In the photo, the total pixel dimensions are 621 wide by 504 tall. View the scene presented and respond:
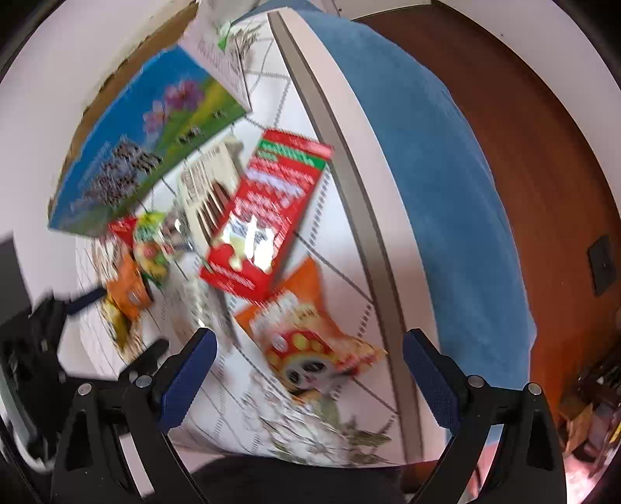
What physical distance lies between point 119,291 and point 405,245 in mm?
379

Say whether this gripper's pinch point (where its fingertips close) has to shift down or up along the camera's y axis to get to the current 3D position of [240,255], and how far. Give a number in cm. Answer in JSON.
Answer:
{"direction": "up", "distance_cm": 4.1}

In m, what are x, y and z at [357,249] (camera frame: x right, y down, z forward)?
(0.035, -0.009, 0.178)

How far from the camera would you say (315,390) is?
0.569 ft

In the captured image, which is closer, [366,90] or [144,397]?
[144,397]

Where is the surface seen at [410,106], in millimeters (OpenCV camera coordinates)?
(82, -130, 157)

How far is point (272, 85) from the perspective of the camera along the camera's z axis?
19.3 centimetres

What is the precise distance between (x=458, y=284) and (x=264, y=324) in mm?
151

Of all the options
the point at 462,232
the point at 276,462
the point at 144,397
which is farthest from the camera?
the point at 276,462

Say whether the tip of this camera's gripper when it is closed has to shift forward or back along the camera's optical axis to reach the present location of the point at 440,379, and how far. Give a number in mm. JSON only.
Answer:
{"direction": "back", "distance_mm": 61}

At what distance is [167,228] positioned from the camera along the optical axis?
223 mm

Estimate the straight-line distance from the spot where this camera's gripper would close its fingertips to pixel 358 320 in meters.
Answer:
0.058

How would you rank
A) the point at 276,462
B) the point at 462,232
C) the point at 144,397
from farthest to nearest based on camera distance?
the point at 276,462
the point at 462,232
the point at 144,397

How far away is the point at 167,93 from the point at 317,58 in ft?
0.476

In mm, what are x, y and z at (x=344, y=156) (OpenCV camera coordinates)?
(26, -81, 172)

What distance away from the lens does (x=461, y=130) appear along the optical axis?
15.8 cm

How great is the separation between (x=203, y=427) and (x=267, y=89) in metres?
0.427

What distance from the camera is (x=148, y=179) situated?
22.5 cm

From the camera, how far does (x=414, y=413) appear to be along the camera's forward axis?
0.169m

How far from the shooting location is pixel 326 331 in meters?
0.162

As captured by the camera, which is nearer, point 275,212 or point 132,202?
point 275,212

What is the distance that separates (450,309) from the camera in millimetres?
160

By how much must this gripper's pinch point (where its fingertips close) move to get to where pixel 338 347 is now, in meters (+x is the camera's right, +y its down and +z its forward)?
(0.017, 0.023, 0.030)

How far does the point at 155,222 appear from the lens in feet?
0.776

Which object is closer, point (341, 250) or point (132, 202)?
point (341, 250)

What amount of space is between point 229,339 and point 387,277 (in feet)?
0.510

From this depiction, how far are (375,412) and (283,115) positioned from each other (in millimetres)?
281
